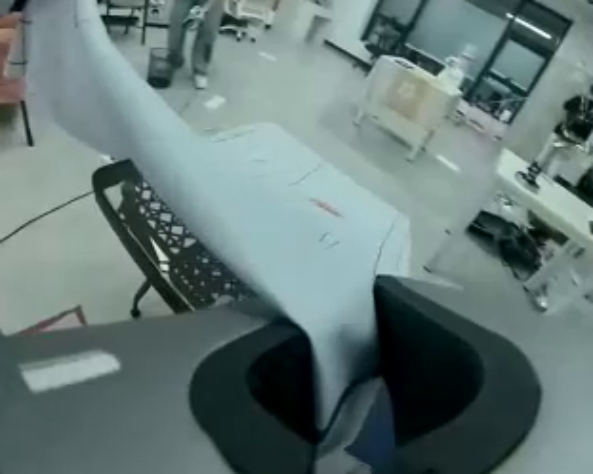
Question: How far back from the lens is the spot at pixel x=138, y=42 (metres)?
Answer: about 2.44 m

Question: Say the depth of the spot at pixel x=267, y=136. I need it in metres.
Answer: about 0.94 m

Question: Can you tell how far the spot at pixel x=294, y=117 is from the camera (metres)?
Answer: about 2.47 m

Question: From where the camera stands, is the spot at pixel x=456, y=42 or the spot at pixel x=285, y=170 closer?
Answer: the spot at pixel x=285, y=170

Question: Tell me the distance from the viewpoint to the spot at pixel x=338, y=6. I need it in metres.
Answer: about 4.37 m

